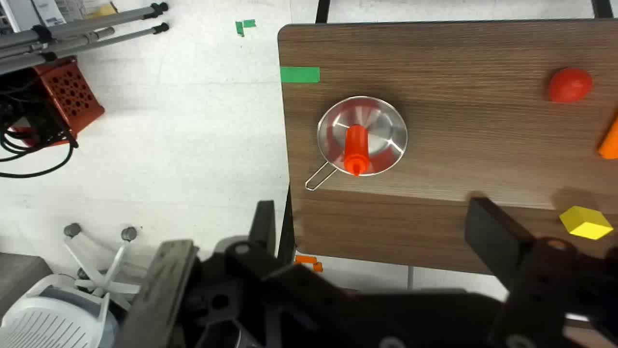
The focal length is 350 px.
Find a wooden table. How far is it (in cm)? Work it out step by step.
Position in the image: (449, 159)
Edges: (287, 150), (597, 145)
Size in pixels = sqrt((597 - 287)**2 + (150 - 145)**2) = 310 px
Physical size ~ 45.9 cm
Distance = focal length * physical size / size in pixels = 350 * 45.9 / 310 = 51.8 cm
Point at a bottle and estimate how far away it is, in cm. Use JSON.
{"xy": [356, 148], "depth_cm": 50.1}
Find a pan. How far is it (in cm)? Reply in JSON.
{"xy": [384, 128], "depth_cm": 54.8}
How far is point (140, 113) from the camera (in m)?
1.487
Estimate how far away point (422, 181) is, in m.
0.594
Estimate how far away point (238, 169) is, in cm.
155.9
